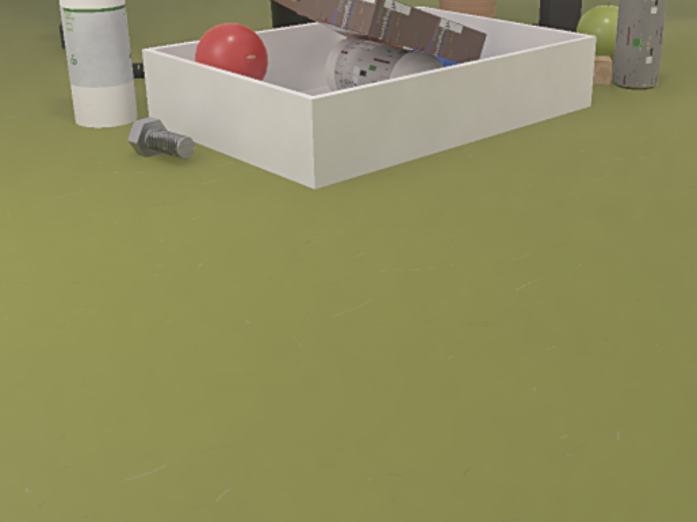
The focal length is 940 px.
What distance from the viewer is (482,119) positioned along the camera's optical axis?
34.71 inches

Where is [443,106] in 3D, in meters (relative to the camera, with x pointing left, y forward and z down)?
(-0.085, 0.840, -0.140)

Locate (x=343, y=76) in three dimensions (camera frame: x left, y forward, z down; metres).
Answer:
(0.006, 0.974, -0.192)

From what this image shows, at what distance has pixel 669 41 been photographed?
4.297ft

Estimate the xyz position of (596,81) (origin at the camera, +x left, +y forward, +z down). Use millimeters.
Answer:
(-290, 1082, -210)

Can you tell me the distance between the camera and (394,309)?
57.2cm

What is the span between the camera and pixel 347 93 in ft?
2.497

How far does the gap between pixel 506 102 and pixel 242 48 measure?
25.5 centimetres

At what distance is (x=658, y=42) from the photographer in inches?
40.68

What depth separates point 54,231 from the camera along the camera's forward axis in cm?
69.7

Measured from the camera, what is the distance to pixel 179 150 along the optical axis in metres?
0.820

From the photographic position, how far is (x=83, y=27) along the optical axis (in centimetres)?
90.3

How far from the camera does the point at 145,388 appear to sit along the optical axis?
49.8 centimetres

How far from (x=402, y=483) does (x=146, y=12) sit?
50.86 inches
